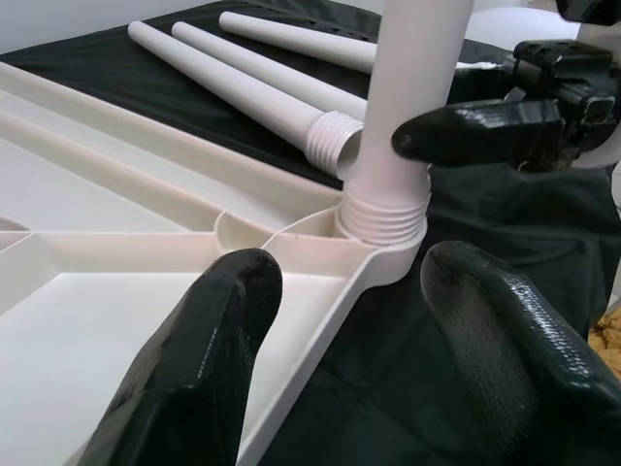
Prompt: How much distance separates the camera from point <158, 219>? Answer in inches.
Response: 9.0 inches

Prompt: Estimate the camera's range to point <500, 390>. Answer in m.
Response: 0.065 meters

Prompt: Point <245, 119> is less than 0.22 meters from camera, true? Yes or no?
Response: no

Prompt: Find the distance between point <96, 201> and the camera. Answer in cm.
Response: 23.5 centimeters

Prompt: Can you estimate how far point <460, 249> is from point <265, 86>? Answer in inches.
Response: 10.7 inches

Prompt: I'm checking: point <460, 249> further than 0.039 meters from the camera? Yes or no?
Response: yes

